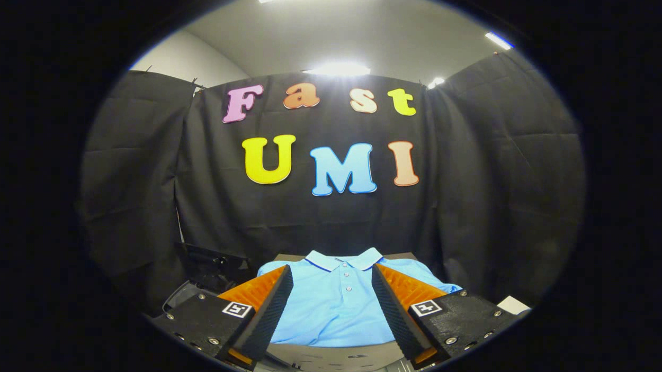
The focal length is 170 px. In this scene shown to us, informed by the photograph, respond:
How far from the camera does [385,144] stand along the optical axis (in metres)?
0.941

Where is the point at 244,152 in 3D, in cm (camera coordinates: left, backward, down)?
(50.9, -92.2, -23.2)

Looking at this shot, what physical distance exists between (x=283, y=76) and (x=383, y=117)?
0.769m

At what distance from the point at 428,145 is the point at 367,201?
0.565 metres

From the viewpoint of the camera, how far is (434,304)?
2.31 inches

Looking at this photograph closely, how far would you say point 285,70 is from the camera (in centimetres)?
213.9

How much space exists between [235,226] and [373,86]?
4.483ft

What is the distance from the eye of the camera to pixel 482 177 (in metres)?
0.591

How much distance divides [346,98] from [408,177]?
0.673 m

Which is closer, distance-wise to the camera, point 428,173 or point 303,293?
point 303,293

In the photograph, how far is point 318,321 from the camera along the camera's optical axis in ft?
0.553

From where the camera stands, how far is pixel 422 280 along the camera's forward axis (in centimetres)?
24.5

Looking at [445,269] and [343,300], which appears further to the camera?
[445,269]

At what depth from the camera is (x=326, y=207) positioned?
3.081 ft

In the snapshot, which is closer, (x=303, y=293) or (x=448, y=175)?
(x=303, y=293)

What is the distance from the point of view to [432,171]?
905mm

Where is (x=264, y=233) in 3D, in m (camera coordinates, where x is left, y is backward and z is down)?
(0.386, -0.907, 0.304)
